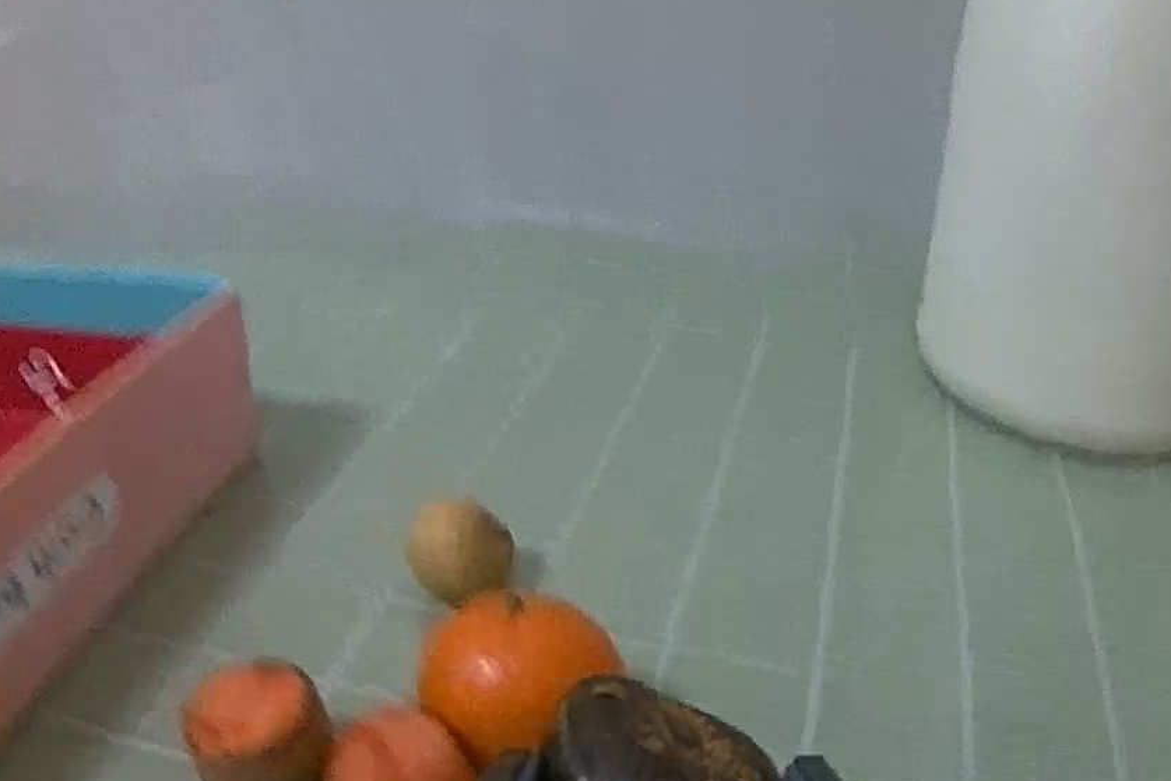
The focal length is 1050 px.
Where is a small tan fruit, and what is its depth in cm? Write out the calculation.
Pixel: (456, 548)
Opposite edges: (408, 566), (510, 532)
Span in pixels = √((510 - 408)² + (566 - 532)²) = 108 px
Real span ≈ 2.7 cm
Depth = focal length × real span / span in pixels = 1050 × 2.7 / 108 = 26.2 cm
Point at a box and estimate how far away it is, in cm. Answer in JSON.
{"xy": [34, 548], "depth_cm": 21.6}
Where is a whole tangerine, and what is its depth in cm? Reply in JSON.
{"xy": [516, 669], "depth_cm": 20.0}
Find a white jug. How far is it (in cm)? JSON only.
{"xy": [1110, 143], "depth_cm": 29.3}
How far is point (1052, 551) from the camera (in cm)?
30.2
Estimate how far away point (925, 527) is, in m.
0.31
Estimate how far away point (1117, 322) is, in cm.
32.2
